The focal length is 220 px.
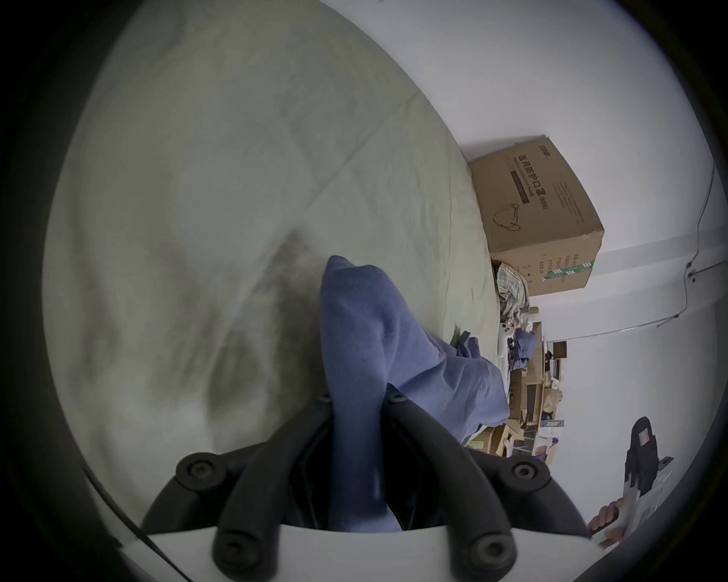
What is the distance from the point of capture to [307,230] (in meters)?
0.14

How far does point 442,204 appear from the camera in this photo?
36.8 centimetres

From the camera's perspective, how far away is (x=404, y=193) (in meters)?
0.26

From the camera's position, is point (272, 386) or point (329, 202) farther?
point (329, 202)

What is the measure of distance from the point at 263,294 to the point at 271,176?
80 millimetres

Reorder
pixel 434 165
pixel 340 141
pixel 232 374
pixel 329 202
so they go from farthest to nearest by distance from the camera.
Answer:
pixel 434 165
pixel 340 141
pixel 329 202
pixel 232 374

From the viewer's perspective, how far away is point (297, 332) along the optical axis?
0.13 meters

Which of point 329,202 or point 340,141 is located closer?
point 329,202

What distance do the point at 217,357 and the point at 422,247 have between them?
25.0 centimetres

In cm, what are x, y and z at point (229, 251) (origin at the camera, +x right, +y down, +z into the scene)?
(-7.3, -2.2, 10.1)

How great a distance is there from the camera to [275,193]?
12.4 cm

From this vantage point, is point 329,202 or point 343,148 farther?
point 343,148

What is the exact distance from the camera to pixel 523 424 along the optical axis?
1055 millimetres

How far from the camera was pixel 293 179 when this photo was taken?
136mm

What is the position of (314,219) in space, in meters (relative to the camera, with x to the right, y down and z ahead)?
(-0.036, -0.052, 0.147)

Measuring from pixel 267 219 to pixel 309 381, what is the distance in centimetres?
10.5

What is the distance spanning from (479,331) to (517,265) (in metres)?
0.51

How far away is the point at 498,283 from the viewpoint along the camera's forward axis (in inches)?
27.45

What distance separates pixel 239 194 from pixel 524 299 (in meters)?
1.07

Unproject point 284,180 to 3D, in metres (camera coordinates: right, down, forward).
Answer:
(-0.056, -0.077, 0.130)

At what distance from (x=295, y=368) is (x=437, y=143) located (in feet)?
2.07

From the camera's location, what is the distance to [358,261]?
0.572 feet

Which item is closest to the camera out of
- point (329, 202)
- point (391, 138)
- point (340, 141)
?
point (329, 202)
